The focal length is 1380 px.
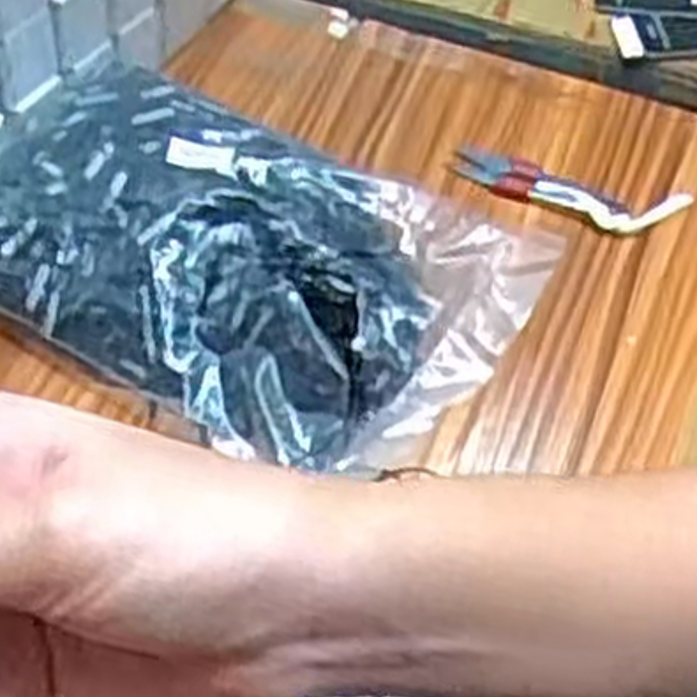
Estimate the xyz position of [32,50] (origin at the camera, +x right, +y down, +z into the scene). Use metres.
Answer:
(-0.160, -0.151, 0.711)

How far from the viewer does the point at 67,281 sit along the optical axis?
655 millimetres

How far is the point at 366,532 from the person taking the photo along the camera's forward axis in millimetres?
285

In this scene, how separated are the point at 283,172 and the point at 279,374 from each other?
0.10m

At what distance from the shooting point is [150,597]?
265mm

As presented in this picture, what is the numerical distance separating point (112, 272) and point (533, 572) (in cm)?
39.2

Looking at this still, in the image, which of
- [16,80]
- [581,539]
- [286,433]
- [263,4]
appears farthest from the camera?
[263,4]

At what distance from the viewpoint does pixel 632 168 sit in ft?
2.68

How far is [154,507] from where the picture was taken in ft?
0.90

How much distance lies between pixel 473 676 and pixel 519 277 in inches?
15.15

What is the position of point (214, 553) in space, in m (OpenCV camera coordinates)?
(-0.026, 0.040, 0.269)

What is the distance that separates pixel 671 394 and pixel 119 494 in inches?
17.72

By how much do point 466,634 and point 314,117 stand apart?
1.795 ft

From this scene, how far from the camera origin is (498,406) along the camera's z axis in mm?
670

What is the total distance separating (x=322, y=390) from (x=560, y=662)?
0.33m

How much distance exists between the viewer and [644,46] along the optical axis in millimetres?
829

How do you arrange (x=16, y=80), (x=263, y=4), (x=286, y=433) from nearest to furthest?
(x=286, y=433), (x=16, y=80), (x=263, y=4)

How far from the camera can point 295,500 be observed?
0.940 ft

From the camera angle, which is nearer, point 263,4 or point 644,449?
point 644,449

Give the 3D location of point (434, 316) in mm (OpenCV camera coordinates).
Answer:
(42, -15, 661)

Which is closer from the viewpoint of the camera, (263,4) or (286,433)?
(286,433)

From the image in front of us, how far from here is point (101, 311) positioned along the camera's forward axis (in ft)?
2.15
